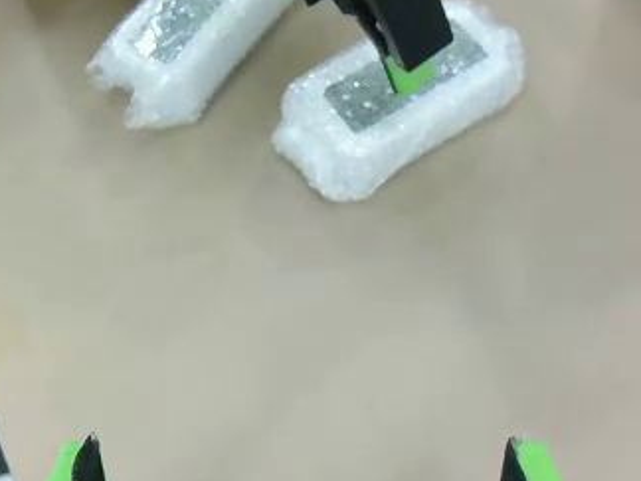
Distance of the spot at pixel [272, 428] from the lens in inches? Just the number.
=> 17.0
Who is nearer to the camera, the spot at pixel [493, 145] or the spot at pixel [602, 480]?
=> spot at pixel [602, 480]
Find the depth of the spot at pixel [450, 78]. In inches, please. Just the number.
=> 17.8
